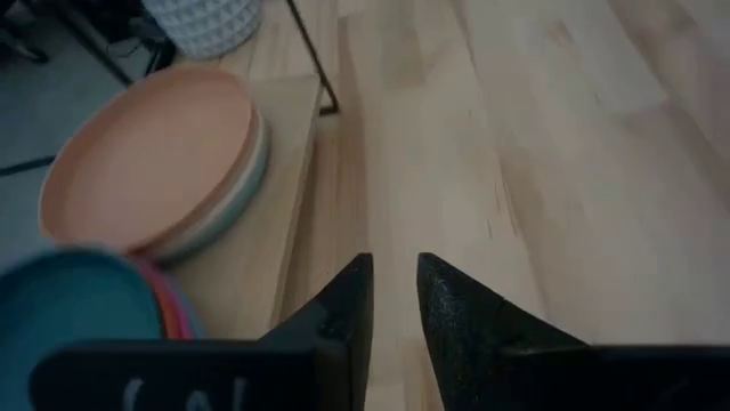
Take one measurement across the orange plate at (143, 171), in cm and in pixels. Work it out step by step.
Physical span ≈ 16.6 cm
Edges: (48, 235), (247, 94)
Span in the image = √((247 - 48)² + (235 - 94)²) = 244 px
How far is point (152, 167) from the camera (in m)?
0.281
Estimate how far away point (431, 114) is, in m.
0.327
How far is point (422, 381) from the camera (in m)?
0.222
